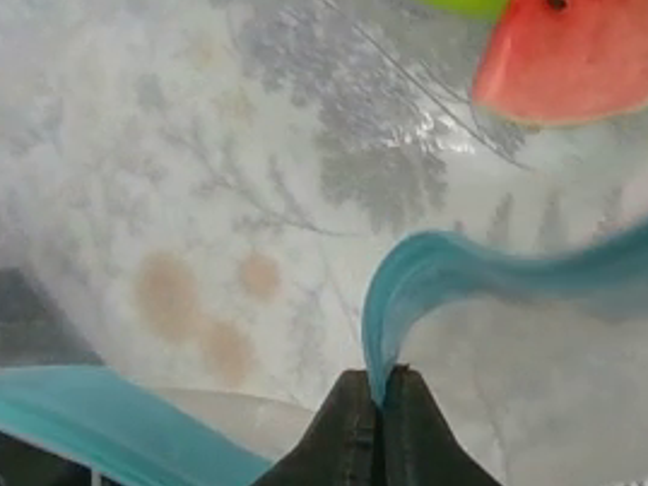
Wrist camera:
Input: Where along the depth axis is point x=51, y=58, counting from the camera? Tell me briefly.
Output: Maybe 443mm.
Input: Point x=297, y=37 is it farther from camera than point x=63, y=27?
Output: Nope
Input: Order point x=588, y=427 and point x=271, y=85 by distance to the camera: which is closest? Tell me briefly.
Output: It looks like point x=588, y=427 is nearer.
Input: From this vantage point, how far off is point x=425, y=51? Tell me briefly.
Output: Somewhere near 322mm.
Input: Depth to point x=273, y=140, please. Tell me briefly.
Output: I'd say 368mm.
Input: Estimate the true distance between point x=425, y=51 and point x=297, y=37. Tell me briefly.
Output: I'd say 56mm.
